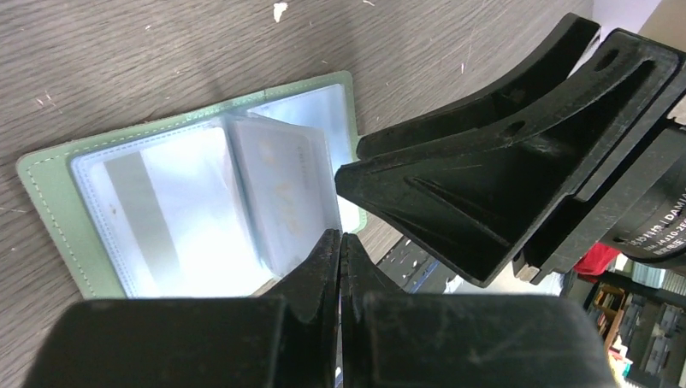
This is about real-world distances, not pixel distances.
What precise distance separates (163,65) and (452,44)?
22.4 centimetres

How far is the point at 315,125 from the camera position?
0.682 ft

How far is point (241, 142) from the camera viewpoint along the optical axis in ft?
0.559

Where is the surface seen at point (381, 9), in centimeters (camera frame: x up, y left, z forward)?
(11.4, -2.4, 22.7)

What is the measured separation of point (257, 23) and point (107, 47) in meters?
0.066

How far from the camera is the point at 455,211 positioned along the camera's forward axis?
0.151 m

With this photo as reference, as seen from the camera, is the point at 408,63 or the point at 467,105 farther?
the point at 408,63

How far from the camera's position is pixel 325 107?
20.8cm

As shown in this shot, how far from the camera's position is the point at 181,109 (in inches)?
6.25

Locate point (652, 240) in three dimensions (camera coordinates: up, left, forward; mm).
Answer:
(-18, -120, 141)

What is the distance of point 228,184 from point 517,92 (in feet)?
0.469

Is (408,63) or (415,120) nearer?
(415,120)

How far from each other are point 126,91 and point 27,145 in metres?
0.037

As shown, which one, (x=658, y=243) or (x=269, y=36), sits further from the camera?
(x=269, y=36)

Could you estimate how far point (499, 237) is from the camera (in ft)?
0.476

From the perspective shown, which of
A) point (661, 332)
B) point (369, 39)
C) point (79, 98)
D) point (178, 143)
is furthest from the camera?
point (661, 332)

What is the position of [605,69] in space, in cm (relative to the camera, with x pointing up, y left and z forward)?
(3.7, -7.9, 11.0)

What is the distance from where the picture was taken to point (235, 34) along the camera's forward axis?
0.167m

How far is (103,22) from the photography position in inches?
5.19

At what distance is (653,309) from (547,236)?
5.213 m

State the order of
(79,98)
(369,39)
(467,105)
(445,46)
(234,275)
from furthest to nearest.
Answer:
(445,46)
(369,39)
(234,275)
(467,105)
(79,98)

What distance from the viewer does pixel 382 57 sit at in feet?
0.781
